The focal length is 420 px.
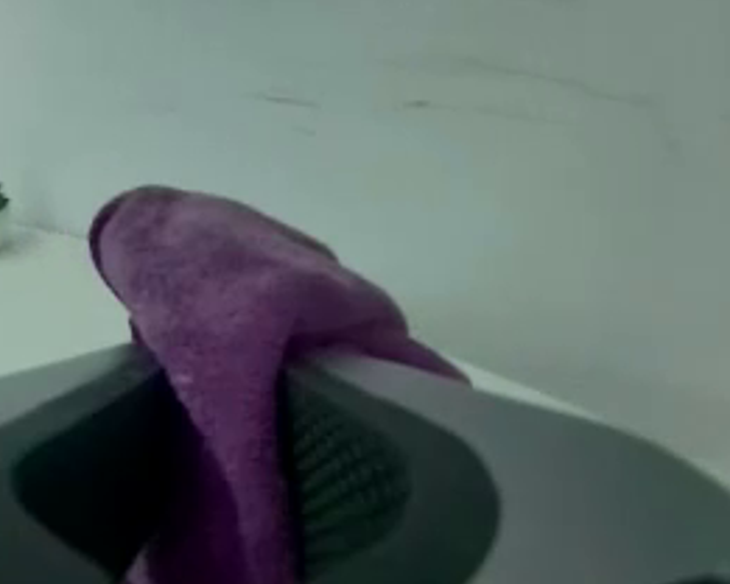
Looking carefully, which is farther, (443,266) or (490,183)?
(443,266)

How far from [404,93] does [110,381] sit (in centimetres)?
27.5

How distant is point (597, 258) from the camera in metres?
0.34

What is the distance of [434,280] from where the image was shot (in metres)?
0.37

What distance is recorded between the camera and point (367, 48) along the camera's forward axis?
0.27 meters

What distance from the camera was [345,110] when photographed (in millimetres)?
300

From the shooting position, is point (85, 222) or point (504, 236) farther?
point (85, 222)

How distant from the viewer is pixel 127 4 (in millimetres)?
263

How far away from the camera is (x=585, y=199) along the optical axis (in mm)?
317

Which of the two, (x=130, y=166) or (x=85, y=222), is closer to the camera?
(x=130, y=166)

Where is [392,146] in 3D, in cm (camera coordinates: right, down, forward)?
(2.4, -10.6, 31.2)

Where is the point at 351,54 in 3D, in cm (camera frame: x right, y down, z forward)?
(-0.2, -16.8, 27.6)

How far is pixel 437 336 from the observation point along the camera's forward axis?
0.40 m

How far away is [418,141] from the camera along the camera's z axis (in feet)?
1.01

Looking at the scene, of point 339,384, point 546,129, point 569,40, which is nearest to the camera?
point 339,384

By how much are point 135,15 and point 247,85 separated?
127 millimetres

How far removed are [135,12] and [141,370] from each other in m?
0.34

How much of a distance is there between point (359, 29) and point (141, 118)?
0.713ft

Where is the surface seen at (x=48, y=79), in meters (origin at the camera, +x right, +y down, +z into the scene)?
(-0.321, -0.201, 0.313)

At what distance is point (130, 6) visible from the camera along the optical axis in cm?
26.5

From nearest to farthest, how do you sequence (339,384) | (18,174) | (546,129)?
(339,384) → (546,129) → (18,174)

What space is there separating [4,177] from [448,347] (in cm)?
54.3

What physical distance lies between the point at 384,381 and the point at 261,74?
28.1cm
